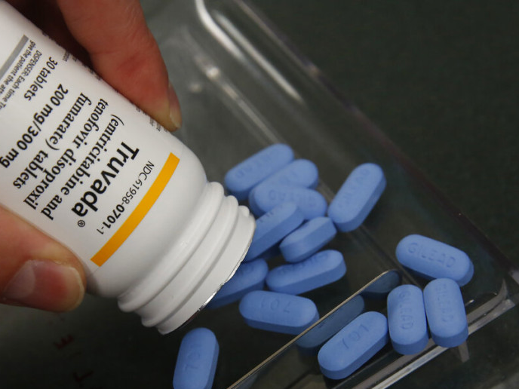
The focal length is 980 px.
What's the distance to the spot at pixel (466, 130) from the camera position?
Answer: 27.0 centimetres
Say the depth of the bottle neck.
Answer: 19.4 centimetres
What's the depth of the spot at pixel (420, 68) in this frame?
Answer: 28.6 centimetres
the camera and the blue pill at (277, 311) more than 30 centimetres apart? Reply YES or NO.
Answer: NO
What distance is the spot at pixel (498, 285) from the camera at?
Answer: 21.9 centimetres
